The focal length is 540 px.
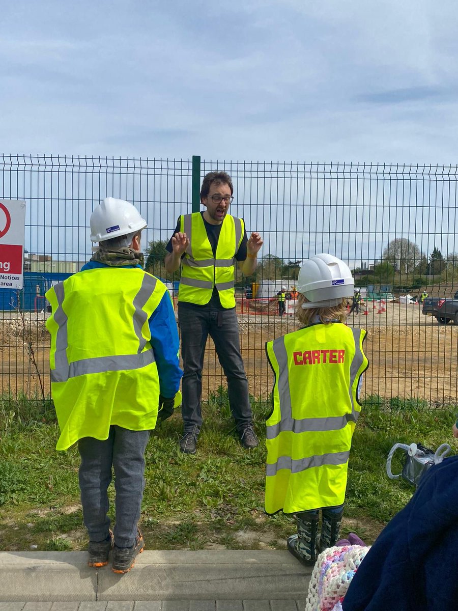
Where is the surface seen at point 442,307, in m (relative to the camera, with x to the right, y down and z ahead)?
(3.31, 0.04, 8.38)

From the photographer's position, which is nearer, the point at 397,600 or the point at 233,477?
the point at 397,600

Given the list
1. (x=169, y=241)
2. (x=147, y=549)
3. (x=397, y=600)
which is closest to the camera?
(x=397, y=600)

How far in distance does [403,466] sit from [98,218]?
263 cm

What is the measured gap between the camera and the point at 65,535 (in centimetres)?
345

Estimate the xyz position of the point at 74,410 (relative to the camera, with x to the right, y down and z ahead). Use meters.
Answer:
(-0.77, 0.53, 2.71)

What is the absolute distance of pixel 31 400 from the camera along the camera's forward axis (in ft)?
18.4

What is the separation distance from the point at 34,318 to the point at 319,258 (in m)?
4.28

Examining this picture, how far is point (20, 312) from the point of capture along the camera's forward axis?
19.4 ft

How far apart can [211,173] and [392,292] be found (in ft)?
8.34

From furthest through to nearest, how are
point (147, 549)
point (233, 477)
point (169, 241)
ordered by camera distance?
1. point (169, 241)
2. point (233, 477)
3. point (147, 549)

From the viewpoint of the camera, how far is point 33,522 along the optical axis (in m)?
3.62

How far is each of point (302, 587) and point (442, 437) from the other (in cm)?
288

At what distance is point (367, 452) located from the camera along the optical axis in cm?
473

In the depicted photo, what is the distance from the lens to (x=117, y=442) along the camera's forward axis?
9.35 ft

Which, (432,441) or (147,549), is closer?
(147,549)

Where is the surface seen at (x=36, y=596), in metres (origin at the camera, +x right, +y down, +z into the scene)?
(-1.02, 1.54, 2.86)

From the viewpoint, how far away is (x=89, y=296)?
274cm

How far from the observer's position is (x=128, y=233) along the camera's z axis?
9.64 ft

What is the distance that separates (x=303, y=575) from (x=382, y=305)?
14.9ft

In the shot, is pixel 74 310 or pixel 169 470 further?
pixel 169 470

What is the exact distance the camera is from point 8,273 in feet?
17.9

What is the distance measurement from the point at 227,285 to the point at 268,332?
3.02m
